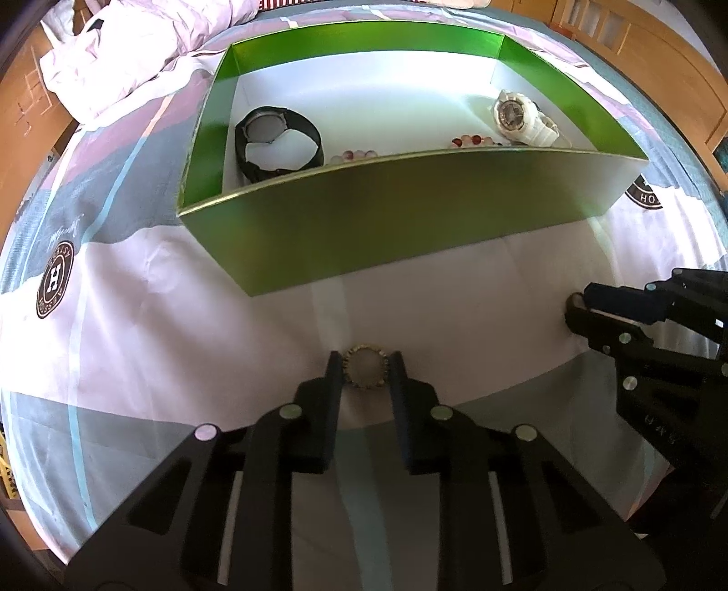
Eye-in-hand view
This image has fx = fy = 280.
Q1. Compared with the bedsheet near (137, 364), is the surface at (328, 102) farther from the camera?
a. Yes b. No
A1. a

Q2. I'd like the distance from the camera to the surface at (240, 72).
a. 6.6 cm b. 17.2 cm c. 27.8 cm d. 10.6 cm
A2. b

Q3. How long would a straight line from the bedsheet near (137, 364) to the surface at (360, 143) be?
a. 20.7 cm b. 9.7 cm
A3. a

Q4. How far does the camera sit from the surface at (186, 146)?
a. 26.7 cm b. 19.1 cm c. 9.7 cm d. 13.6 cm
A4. b

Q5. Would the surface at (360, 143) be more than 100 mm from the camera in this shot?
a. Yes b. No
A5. a

